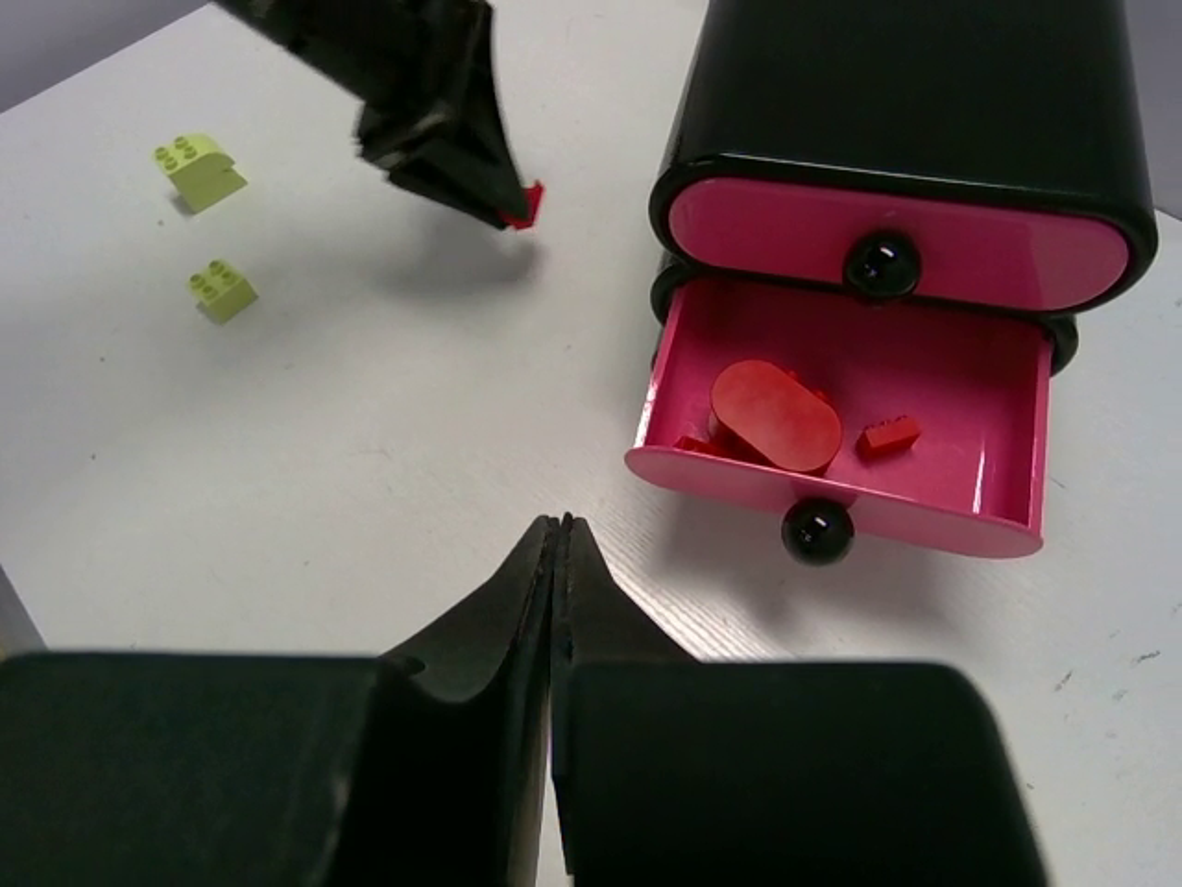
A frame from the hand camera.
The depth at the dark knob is 28.3 centimetres.
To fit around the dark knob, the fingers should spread 2.8 centimetres.
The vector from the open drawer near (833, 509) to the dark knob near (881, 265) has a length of 10.1 centimetres.
